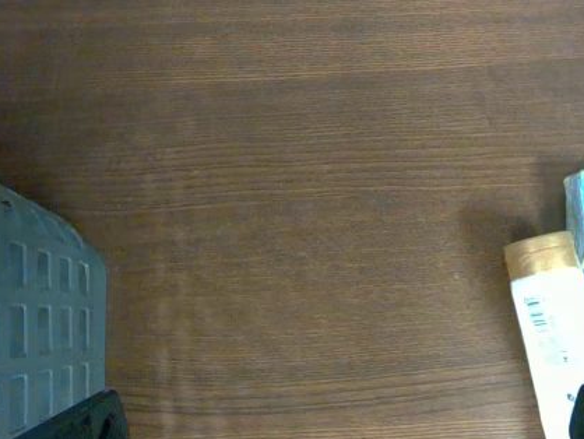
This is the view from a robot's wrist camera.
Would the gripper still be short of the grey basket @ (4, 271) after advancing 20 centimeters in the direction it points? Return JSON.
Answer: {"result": false}
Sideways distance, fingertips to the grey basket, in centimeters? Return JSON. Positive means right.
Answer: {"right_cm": -17.7}
